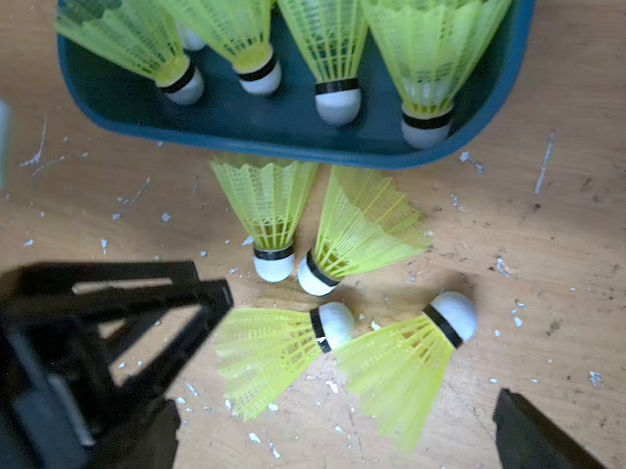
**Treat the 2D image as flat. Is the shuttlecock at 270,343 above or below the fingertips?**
The shuttlecock at 270,343 appears above the fingertips in the 2D image.

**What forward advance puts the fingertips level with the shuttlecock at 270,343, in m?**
0.093 m more.

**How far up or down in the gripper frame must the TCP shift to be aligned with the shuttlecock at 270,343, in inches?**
Move 2.7 in down.

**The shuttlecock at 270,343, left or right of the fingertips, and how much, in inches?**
From here, 1.4 in left.

